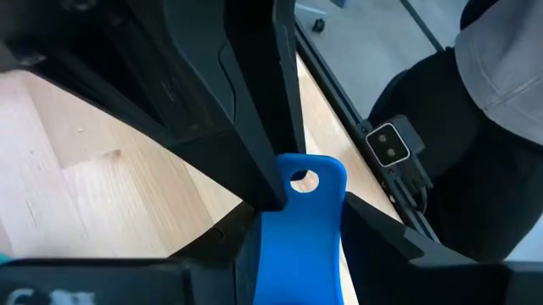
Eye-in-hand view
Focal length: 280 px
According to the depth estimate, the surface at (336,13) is 1.565 meters from the camera.
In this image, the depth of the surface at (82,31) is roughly 0.065 meters.
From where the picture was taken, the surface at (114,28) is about 0.064 meters away.
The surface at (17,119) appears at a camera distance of 0.238 meters.
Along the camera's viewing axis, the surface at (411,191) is 0.321 meters out.
